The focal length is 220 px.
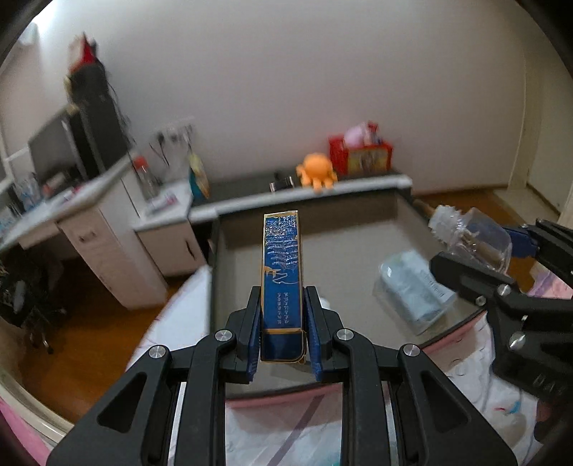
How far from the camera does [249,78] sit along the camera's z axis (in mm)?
903

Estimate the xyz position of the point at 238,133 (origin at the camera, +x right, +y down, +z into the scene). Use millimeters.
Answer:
(-226, -546, 1084)

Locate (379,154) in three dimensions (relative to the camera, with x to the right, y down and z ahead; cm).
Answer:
(54.0, -44.2, 106.2)

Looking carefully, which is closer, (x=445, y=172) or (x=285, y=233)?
(x=285, y=233)

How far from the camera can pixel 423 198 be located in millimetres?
1563

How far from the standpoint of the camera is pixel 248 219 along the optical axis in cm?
29.5

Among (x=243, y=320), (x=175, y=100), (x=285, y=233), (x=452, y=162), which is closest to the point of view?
(x=243, y=320)

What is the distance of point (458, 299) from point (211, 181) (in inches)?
49.95

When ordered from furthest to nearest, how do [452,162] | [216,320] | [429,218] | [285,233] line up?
[452,162] > [429,218] > [216,320] > [285,233]

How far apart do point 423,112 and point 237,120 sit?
4.102 ft

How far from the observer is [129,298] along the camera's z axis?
977 millimetres

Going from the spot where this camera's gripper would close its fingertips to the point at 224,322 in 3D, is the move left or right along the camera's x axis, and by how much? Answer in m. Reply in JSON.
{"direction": "left", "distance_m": 0.054}

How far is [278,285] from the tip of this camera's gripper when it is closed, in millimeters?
32

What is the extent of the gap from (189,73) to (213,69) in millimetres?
125

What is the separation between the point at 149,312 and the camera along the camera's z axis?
1.029 m

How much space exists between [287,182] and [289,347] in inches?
39.23

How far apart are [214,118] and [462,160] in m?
2.034

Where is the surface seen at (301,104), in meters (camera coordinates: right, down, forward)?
(0.113, -0.702, 1.036)

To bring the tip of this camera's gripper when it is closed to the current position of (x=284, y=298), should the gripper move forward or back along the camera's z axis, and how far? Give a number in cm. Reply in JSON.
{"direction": "back", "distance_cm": 3.4}

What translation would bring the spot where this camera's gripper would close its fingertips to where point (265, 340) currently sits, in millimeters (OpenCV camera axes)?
(-6, 11, -41)

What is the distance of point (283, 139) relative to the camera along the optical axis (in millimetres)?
1146

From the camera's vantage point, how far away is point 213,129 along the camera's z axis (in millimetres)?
1040

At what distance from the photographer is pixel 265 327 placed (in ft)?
0.301

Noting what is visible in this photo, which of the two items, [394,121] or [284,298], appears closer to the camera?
[284,298]

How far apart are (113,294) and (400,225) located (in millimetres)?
1325

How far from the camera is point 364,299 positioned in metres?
0.221

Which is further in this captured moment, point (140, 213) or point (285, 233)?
point (140, 213)
